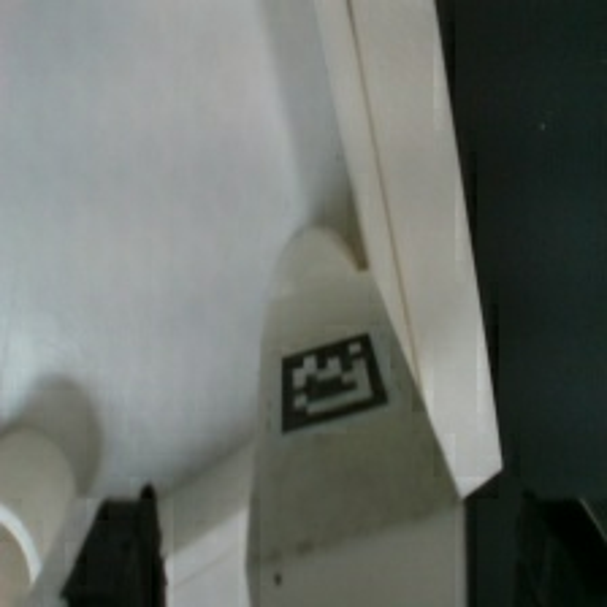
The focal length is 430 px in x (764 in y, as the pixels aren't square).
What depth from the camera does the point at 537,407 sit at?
0.17 metres

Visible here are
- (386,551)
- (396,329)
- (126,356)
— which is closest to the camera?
(386,551)

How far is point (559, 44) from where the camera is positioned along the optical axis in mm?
145

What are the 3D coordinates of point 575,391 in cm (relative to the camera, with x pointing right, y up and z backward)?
(10.7, -2.1, -17.1)

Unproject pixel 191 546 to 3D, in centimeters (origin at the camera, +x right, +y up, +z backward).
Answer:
(-4.0, -4.8, -14.7)

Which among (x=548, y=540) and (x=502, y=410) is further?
(x=502, y=410)

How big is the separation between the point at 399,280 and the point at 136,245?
88 mm

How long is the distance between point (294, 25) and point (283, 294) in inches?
1.92

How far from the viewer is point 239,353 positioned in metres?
0.15

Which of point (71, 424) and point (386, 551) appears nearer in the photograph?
point (386, 551)

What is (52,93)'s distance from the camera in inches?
5.34

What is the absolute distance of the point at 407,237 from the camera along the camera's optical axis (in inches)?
4.90

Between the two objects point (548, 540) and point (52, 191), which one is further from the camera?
point (52, 191)

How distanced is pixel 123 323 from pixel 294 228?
63 millimetres

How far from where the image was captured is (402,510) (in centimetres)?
6.5

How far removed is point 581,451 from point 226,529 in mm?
144

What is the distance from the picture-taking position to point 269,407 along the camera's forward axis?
0.09m

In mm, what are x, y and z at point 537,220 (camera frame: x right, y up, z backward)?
(84, 16, -157)

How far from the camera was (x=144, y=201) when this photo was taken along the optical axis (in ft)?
0.47

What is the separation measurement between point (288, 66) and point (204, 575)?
99 millimetres

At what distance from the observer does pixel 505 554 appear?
184 mm

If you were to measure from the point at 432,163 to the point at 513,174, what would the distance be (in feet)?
0.17

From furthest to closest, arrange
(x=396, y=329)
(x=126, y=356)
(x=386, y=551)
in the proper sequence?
(x=126, y=356), (x=396, y=329), (x=386, y=551)
